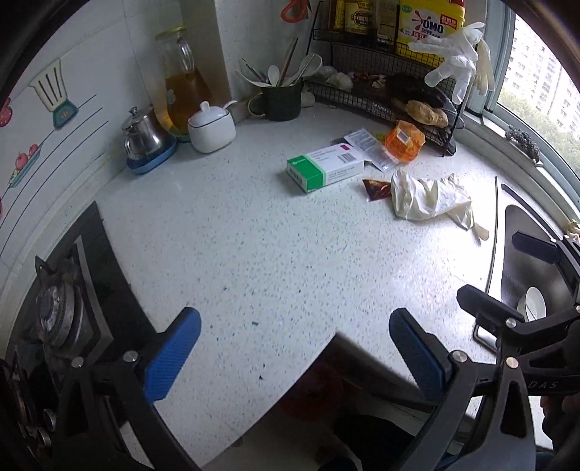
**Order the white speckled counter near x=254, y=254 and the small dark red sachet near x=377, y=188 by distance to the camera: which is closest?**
the white speckled counter

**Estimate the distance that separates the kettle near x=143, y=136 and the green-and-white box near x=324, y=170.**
about 36.4 cm

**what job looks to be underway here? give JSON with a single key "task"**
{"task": "clearing packaging and small items off a kitchen counter"}

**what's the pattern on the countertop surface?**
dark speckles on white

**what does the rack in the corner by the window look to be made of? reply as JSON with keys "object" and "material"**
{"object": "corner rack", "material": "metal wire"}

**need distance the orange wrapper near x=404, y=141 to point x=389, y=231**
about 16.9 cm

